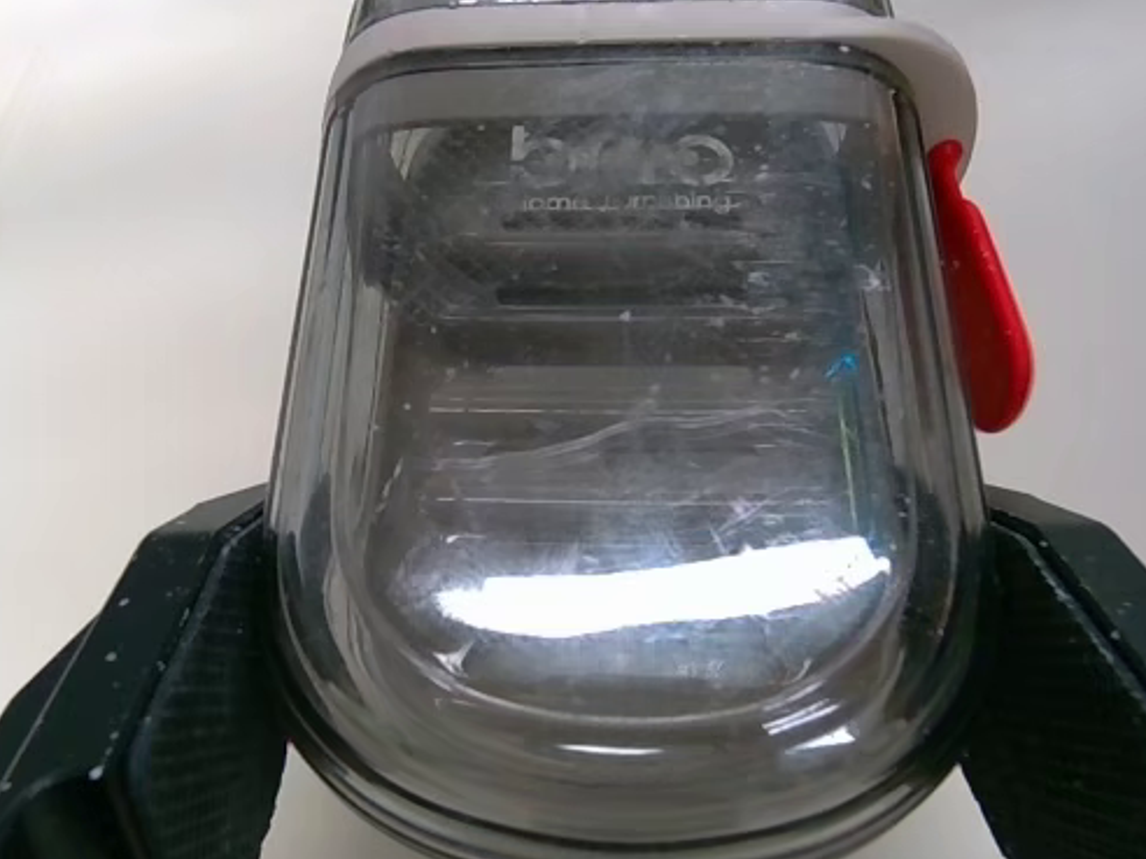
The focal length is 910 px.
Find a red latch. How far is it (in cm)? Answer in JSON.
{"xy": [998, 364], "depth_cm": 9.8}
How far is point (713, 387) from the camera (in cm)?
8.4
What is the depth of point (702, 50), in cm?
9.3
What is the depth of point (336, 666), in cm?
7.5
